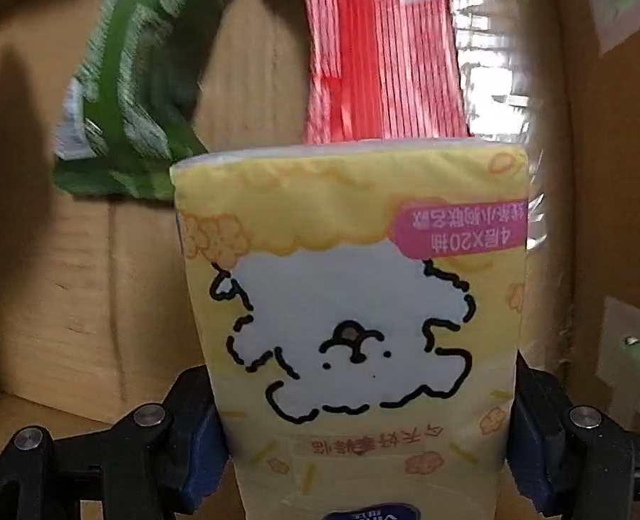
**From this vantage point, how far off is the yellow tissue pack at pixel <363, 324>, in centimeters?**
8.0

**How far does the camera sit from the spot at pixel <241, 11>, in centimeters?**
16.6

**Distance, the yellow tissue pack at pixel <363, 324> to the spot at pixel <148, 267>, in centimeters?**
14.0

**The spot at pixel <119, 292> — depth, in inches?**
7.7

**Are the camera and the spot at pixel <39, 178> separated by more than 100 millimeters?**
Yes.

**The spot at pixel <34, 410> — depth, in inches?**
8.4

